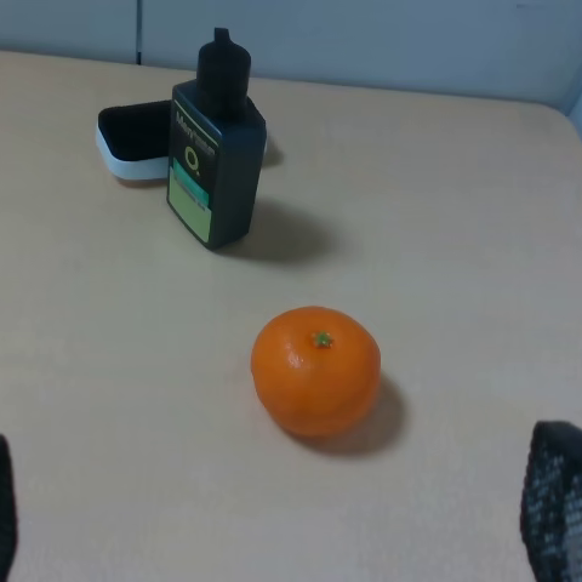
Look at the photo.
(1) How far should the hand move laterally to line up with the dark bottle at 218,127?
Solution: 0.9 cm left
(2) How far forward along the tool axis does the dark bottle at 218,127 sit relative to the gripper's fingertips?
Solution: around 35.7 cm
